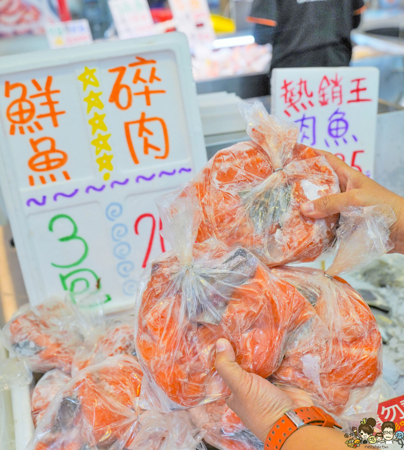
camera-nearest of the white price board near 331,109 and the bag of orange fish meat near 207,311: bag of orange fish meat
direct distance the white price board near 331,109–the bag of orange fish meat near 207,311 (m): 0.587
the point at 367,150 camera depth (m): 1.188
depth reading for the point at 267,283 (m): 0.717
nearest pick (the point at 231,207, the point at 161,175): point at 231,207
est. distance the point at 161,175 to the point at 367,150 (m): 0.397
